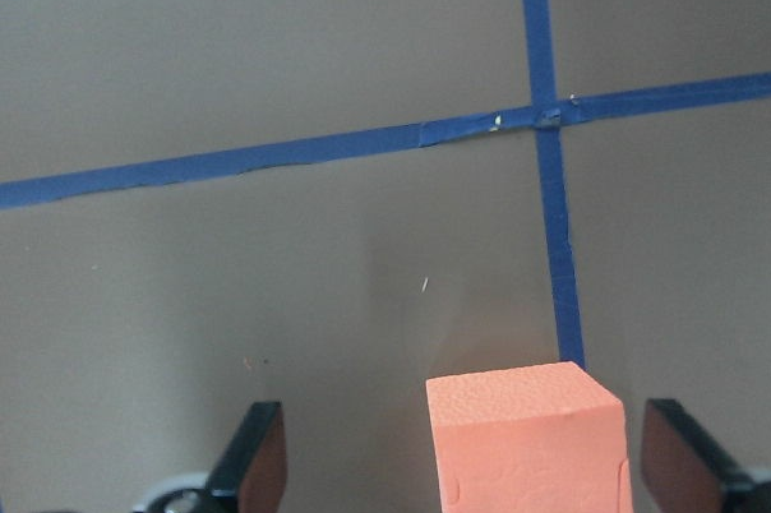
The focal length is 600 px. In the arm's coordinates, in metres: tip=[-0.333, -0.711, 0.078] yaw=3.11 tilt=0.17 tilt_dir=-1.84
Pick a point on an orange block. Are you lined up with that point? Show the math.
Orange block: pixel (529, 439)
Going straight down, the gripper lands at: (444, 361)
Error right in the picture ≈ 0.022 m
Error up in the picture ≈ -0.012 m
Picture right, in the arm's axes = (cos(yaw), sin(yaw)) = (cos(3.11), sin(3.11)) = (-1.000, 0.032)
Picture up, in the arm's axes = (-sin(yaw), cos(yaw)) = (-0.032, -1.000)
Move = error right × picture right + error up × picture up = 0.022 × (-1.000, 0.032) + (-0.012) × (-0.032, -1.000) = (-0.022, 0.013) m
New position = tip + move = (-0.333, -0.711) + (-0.022, 0.013) = (-0.355, -0.698) m
Length of the move = √((-0.022)² + 0.013²) = 0.026 m
Lined up (within 0.02 m)? 0.026 ≥ 0.02, so no
